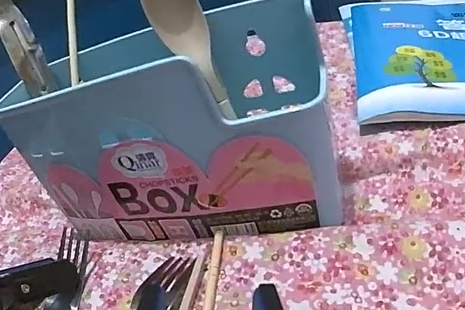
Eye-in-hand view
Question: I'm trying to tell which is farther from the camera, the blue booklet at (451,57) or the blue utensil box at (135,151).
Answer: blue booklet

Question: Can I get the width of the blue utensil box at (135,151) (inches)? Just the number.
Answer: 5.0

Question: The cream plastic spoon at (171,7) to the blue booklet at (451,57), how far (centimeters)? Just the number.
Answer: 24.2

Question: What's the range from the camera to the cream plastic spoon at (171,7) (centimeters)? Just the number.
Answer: 18.8

